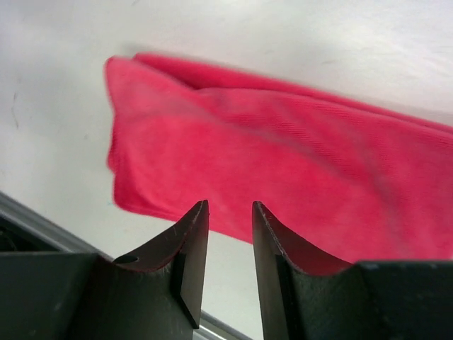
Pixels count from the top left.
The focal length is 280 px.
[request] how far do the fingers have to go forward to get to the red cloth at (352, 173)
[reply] approx. 54 mm
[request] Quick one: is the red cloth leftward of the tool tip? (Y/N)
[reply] N
